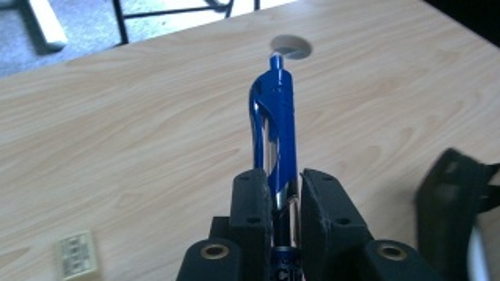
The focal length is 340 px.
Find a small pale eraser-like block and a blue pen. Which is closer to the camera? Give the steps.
Small pale eraser-like block: at (77, 256), depth ≈ 22.3 cm
Blue pen: at (275, 142), depth ≈ 12.3 cm
Compare the depths: 12.3 < 22.3
Closer to the camera: blue pen
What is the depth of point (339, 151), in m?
0.313
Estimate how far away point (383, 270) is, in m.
0.067
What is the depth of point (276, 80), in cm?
13.6
